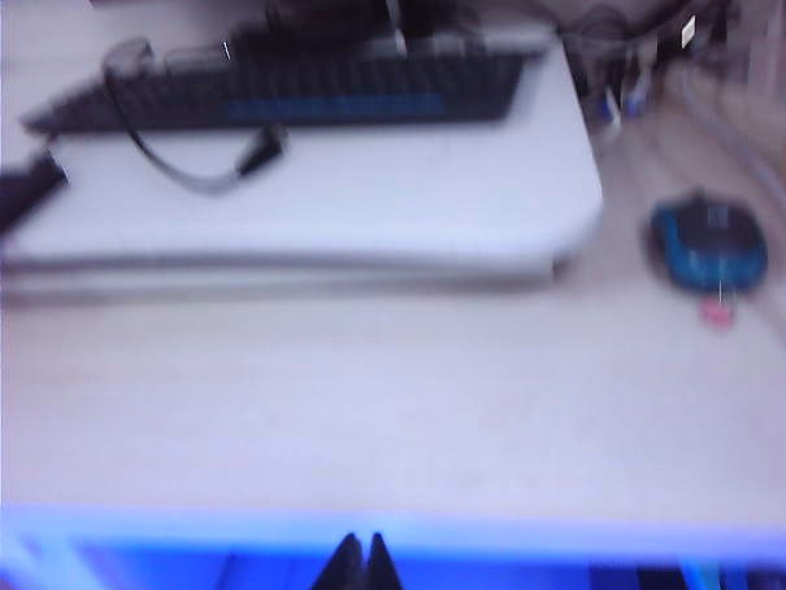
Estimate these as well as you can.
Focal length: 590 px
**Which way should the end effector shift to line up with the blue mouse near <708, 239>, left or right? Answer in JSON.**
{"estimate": "right"}

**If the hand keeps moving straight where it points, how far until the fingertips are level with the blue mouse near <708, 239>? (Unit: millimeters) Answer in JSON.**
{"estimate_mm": 256}

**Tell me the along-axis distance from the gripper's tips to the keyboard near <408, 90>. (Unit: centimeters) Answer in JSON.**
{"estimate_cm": 41.3}

